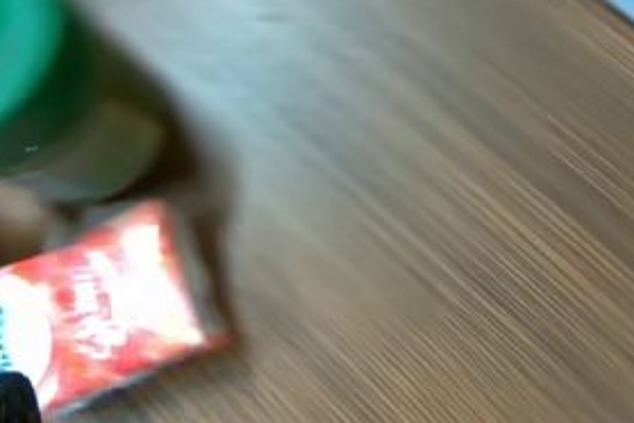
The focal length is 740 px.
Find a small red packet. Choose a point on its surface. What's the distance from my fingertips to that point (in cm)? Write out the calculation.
Where the fingertips would meet: pixel (393, 412), depth ~ 9.5 cm
Small red packet: pixel (101, 312), depth ~ 25.0 cm
Forward = object depth - fingertip depth = 25.0 - 9.5 = 15.5 cm
Right of the fingertips ~ -10.0 cm
Down from the fingertips ~ 2.3 cm
Total distance = sqrt(forward**2 + right**2 + down**2) = sqrt(15.5**2 + (-10.0)**2 + 2.3**2) = 18.6 cm
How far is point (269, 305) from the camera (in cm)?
26.6
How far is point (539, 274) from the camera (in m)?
0.26
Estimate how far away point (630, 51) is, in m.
0.28
